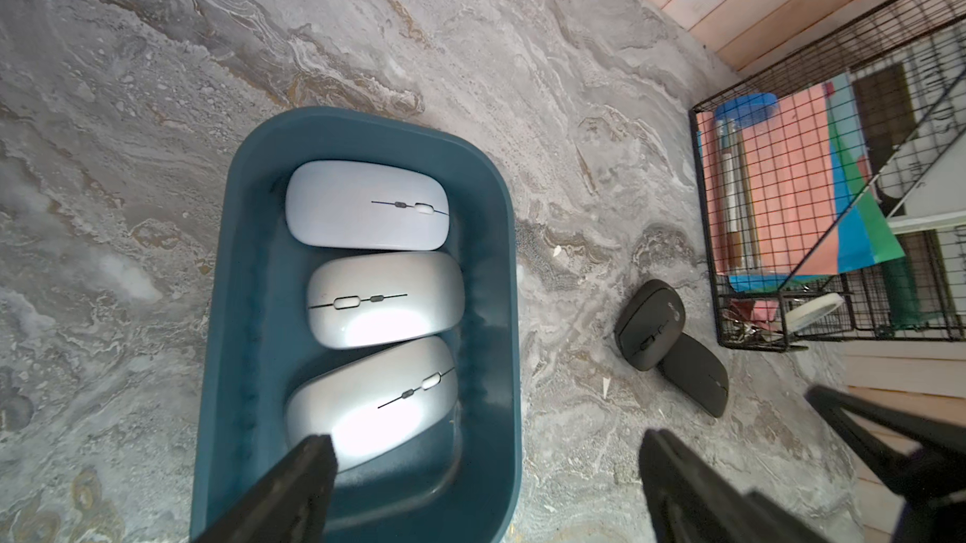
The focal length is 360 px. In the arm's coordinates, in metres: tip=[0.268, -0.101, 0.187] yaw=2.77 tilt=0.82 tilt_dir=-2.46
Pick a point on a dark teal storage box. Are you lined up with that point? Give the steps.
Dark teal storage box: pixel (434, 496)
Going straight down, the gripper lands at: (374, 377)
Gap right in the image ≈ 0.051 m
Gap up in the image ≈ -0.080 m
Image right, in the arm's axes = (cos(yaw), sin(yaw)) = (cos(2.77), sin(2.77)) = (-0.932, 0.363)
Image up, in the arm's axes = (-sin(yaw), cos(yaw)) = (-0.363, -0.932)
Move = gap right × image right + gap up × image up = 0.051 × (-0.932, 0.363) + (-0.080) × (-0.363, -0.932) = (-0.018, 0.093) m
New position = tip + move = (0.268, -0.101) + (-0.018, 0.093) = (0.250, -0.008) m
Length of the move = √((-0.018)² + 0.093²) = 0.095 m
Lined up (within 0.02 m)? 0.095 ≥ 0.02, so no
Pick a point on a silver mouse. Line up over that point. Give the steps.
Silver mouse: pixel (381, 399)
Going straight down, the gripper lands at: (374, 377)
Gap right in the image ≈ 0.005 m
Gap up in the image ≈ -0.013 m
Image right, in the arm's axes = (cos(yaw), sin(yaw)) = (cos(2.77), sin(2.77)) = (-0.932, 0.363)
Image up, in the arm's axes = (-sin(yaw), cos(yaw)) = (-0.363, -0.932)
Move = gap right × image right + gap up × image up = 0.005 × (-0.932, 0.363) + (-0.013) × (-0.363, -0.932) = (0.000, 0.014) m
New position = tip + move = (0.268, -0.101) + (0.000, 0.014) = (0.268, -0.087) m
Length of the move = √(0.000² + 0.014²) = 0.014 m
Lined up before the move (within 0.02 m)? 0.014 < 0.02, so yes
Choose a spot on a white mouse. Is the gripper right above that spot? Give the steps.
White mouse: pixel (353, 205)
Going straight down, the gripper lands at: (374, 377)
Gap right in the image ≈ -0.021 m
Gap up in the image ≈ 0.103 m
Image right, in the arm's axes = (cos(yaw), sin(yaw)) = (cos(2.77), sin(2.77)) = (-0.932, 0.363)
Image up, in the arm's axes = (-sin(yaw), cos(yaw)) = (-0.363, -0.932)
Move = gap right × image right + gap up × image up = -0.021 × (-0.932, 0.363) + 0.103 × (-0.363, -0.932) = (-0.018, -0.104) m
New position = tip + move = (0.268, -0.101) + (-0.018, -0.104) = (0.250, -0.205) m
Length of the move = √((-0.018)² + (-0.104)²) = 0.106 m
Lined up (within 0.02 m)? 0.106 ≥ 0.02, so no
